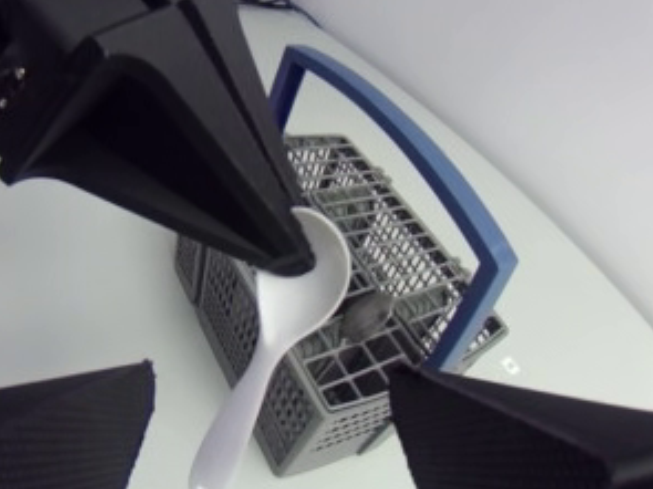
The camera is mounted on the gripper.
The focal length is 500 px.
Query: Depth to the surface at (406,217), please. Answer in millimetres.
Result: Approx. 375 millimetres.
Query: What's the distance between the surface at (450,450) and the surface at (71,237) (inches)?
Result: Approx. 16.3 inches.
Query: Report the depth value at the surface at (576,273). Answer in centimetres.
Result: Approx. 59.4 centimetres.
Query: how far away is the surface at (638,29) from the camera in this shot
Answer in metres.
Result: Approx. 0.495 metres.
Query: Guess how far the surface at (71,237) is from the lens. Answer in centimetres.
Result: Approx. 41.3 centimetres.
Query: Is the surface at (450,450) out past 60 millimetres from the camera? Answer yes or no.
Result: Yes.
